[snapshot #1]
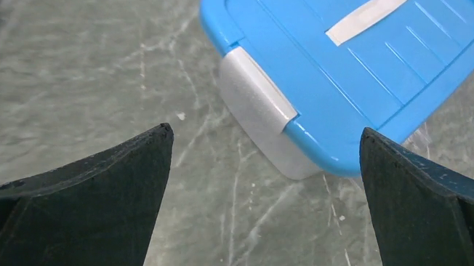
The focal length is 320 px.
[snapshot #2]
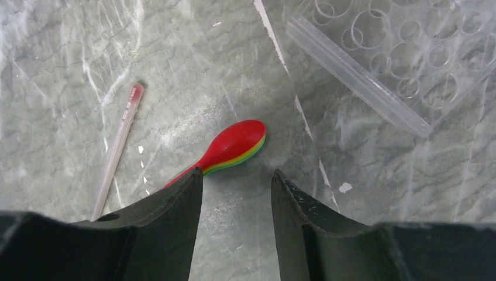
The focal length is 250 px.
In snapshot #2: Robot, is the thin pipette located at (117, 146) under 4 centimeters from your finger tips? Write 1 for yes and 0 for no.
0
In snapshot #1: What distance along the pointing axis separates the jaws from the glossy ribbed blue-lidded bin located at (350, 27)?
About 18.1 centimeters
